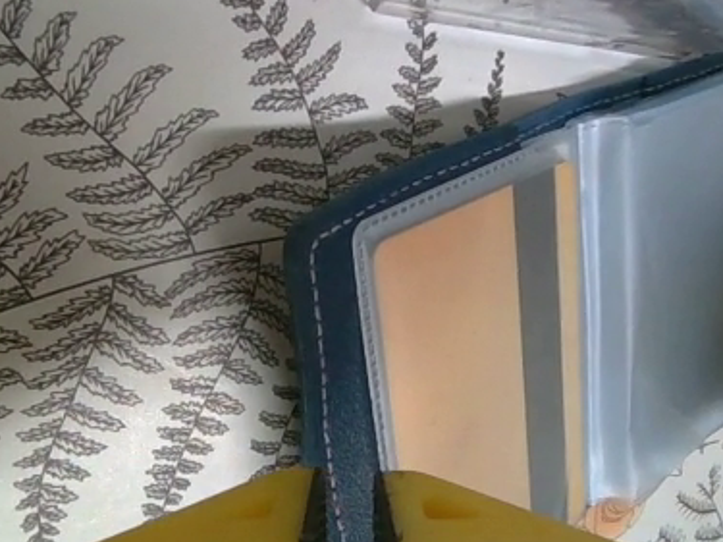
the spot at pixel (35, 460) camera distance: 11 centimetres
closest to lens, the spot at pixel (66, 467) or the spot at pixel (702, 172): the spot at pixel (66, 467)
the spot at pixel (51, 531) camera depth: 12 centimetres
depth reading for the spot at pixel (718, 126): 17 centimetres
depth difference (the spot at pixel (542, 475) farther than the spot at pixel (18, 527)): 5 centimetres
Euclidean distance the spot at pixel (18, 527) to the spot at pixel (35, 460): 1 centimetre
